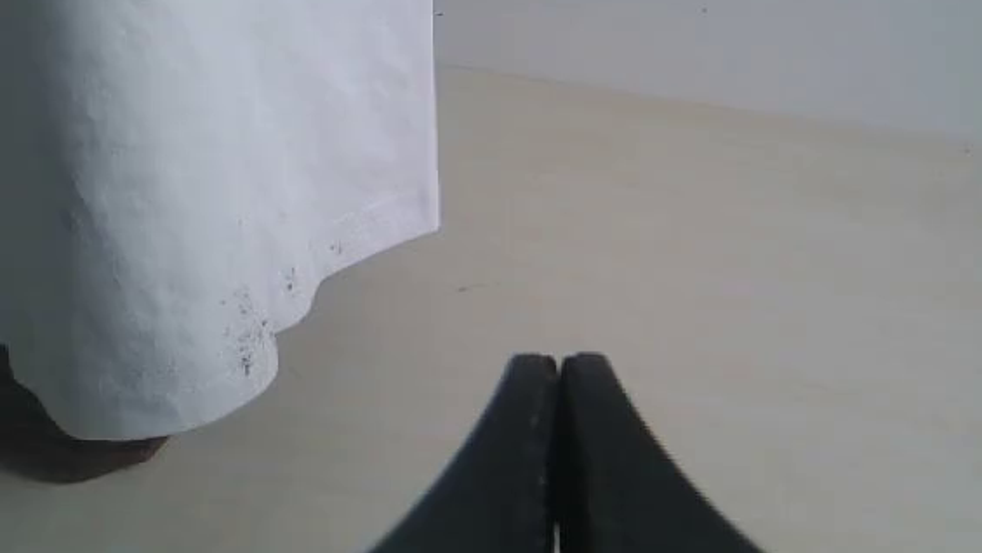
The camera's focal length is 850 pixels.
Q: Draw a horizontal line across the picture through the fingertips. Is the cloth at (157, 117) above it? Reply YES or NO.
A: YES.
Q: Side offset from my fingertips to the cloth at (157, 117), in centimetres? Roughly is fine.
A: I'd say 10 centimetres to the left.
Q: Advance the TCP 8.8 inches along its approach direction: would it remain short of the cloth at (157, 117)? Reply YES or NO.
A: NO
